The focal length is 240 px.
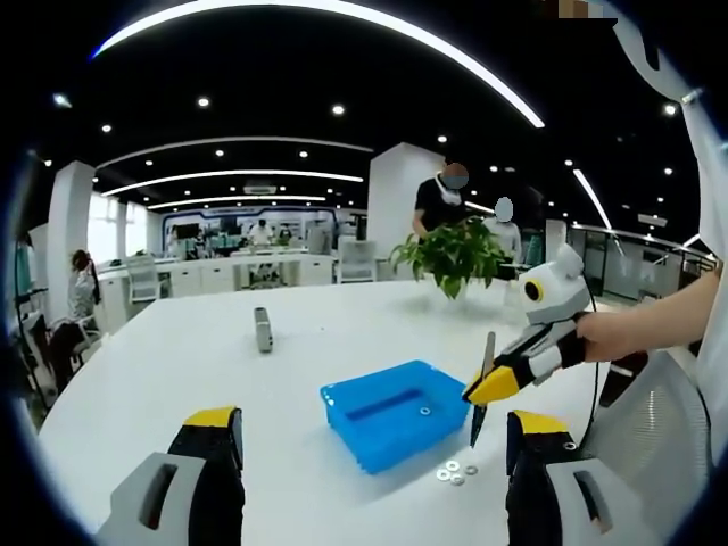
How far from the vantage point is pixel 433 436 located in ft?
0.791

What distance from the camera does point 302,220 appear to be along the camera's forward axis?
16.326 feet

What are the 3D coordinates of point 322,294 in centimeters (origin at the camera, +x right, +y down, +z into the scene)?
(-22.9, -1.1, 98.6)

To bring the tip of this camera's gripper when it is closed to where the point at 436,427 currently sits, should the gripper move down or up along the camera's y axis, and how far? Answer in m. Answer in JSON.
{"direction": "down", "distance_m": 0.088}

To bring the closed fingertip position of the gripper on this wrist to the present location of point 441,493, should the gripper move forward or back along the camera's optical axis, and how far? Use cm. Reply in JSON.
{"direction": "forward", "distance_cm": 6.0}

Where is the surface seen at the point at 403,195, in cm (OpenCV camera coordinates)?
(35.1, -137.6, 303.0)

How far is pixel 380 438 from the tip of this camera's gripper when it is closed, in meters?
0.180

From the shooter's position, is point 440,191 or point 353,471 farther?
point 440,191

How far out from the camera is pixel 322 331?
59.8 centimetres

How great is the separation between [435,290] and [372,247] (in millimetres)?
2075

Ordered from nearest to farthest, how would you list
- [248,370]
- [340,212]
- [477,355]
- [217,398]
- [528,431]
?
1. [528,431]
2. [217,398]
3. [248,370]
4. [477,355]
5. [340,212]

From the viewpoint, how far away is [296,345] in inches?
19.87

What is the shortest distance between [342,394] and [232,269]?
8.053ft

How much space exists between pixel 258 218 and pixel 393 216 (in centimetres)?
327.8

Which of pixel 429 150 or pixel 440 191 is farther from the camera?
pixel 429 150

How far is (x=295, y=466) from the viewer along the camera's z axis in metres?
0.201

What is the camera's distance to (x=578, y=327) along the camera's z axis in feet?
0.590

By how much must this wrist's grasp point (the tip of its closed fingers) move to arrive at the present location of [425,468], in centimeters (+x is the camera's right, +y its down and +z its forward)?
(5.0, 13.0, 9.6)

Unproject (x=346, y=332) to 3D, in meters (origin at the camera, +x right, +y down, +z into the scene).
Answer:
(-0.078, 0.091, 0.599)

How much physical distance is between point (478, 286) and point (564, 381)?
107.2cm

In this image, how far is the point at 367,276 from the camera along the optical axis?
311.5 centimetres

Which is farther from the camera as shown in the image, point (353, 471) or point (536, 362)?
point (353, 471)

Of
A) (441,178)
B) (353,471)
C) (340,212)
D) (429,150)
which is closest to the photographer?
(353,471)

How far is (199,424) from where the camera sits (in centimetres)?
6.9

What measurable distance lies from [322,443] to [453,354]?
1.139 feet

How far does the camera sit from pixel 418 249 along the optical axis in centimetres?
79.7

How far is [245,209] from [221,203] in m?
0.688
